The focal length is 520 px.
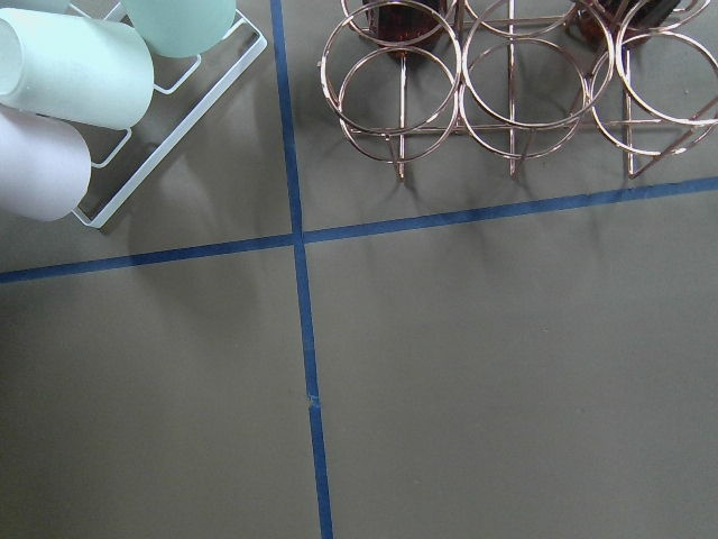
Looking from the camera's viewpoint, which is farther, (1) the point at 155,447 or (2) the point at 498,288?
(1) the point at 155,447

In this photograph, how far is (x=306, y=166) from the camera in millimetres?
444

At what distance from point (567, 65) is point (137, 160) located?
14.74 inches

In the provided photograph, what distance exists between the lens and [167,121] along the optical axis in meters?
0.467

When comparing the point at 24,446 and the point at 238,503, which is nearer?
the point at 238,503

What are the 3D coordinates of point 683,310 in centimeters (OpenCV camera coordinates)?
(24.2, 2.8, 38.8)

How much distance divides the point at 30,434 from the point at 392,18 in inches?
18.41

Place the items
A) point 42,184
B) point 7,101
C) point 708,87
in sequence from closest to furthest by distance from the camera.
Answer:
point 7,101, point 42,184, point 708,87

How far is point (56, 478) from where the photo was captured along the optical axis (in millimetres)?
456

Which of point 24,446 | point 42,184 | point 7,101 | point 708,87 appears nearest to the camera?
point 7,101

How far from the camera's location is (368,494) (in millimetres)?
413

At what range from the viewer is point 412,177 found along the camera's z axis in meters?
0.429

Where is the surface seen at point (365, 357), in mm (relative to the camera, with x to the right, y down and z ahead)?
(5, 69, 423)

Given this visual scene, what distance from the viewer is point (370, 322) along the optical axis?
42.4cm

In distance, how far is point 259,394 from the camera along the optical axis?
0.434m

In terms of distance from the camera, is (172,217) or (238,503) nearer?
(238,503)

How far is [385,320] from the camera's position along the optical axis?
423 millimetres

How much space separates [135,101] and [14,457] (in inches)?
13.32

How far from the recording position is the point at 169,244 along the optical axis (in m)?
0.458

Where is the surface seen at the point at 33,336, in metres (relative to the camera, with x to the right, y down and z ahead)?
(-0.296, 0.058, 0.471)

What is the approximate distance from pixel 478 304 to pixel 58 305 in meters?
0.369

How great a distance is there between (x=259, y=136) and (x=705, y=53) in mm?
353

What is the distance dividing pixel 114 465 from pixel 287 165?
29.8cm
